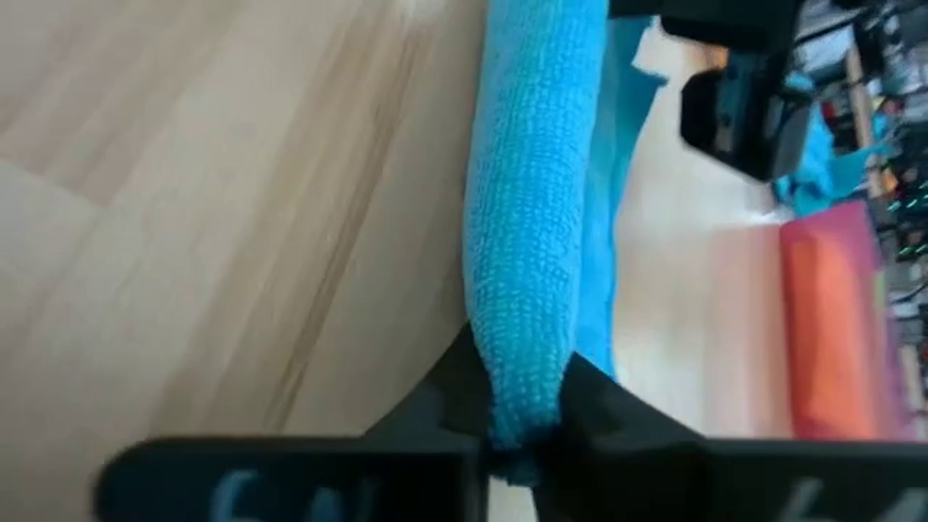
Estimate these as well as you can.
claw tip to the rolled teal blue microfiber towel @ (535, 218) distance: 3.4 centimeters
